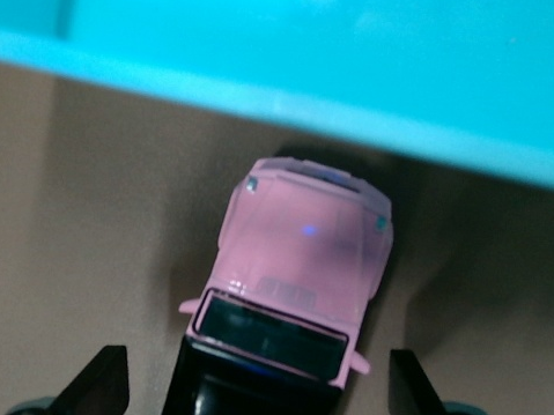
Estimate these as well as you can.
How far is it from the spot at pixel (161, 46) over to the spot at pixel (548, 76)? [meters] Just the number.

0.136

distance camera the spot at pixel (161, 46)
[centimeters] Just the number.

16.4

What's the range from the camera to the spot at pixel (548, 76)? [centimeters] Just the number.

14.6

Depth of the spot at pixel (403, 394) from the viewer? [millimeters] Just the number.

129

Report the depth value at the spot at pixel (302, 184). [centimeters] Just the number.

13.2

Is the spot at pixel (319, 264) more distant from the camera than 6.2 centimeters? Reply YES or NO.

YES

